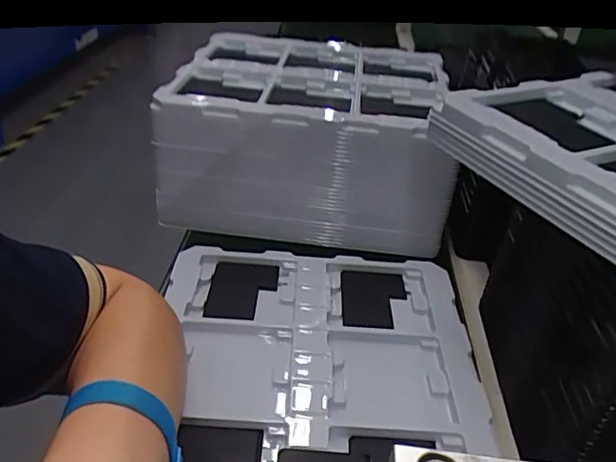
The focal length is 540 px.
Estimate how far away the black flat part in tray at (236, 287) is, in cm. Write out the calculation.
Endpoints: (209, 289), (277, 289)
Physical size ≈ 6.6 cm
Size in the image = 277 − 209 = 68 px
Depth = focal length × physical size ÷ size in the image = 540 × 6.6 ÷ 68 = 52.4 cm
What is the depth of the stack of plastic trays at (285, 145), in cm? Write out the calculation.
Endpoints: (153, 129), (458, 165)
Physical size ≈ 37.6 cm
Size in the image = √((458 − 153)² + (165 − 129)²) = 307 px
Depth = focal length × physical size ÷ size in the image = 540 × 37.6 ÷ 307 = 66.1 cm
